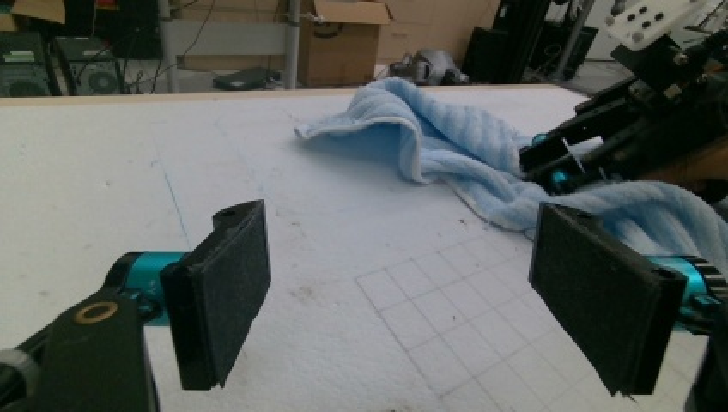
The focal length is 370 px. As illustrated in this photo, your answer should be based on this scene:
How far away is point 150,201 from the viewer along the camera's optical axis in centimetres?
22.6

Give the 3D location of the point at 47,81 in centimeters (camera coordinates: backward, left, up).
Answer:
(-119.3, 102.3, 40.2)

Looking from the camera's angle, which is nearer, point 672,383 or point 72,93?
point 672,383

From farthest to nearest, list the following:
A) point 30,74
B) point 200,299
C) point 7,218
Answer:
point 30,74
point 7,218
point 200,299

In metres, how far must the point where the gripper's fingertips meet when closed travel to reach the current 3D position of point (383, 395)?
0.078

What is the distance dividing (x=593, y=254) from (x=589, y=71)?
4.319m

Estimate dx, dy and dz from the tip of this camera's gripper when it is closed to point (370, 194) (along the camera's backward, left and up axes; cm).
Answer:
(-15.7, 0.5, 1.6)

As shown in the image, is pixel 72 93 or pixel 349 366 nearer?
pixel 349 366

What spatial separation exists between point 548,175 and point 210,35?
1793mm

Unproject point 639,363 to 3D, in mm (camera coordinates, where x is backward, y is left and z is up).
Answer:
(-66, -49, -28)

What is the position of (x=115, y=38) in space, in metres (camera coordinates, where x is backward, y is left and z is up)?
(-1.927, 1.295, 0.874)

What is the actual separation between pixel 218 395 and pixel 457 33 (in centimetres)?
327.8

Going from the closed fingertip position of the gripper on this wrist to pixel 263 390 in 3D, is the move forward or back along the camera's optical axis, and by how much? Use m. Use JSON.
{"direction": "forward", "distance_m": 0.030}

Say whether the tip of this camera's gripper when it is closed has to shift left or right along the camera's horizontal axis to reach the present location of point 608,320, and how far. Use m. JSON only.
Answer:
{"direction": "right", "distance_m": 0.039}

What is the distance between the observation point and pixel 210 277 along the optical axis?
2.69 inches

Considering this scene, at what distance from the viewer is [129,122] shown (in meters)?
0.304

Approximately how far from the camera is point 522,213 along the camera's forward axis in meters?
0.262

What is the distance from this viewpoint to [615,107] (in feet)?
0.929

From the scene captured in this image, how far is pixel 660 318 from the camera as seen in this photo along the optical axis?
0.063 metres

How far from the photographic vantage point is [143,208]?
0.220 meters

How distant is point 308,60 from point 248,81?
0.398 metres

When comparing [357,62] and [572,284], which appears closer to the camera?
[572,284]

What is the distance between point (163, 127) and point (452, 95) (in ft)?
1.216

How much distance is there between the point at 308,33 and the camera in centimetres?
221.8

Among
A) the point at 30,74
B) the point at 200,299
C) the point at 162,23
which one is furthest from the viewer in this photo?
the point at 162,23

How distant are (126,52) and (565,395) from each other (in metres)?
2.413

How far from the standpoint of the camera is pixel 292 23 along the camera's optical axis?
5.904 feet
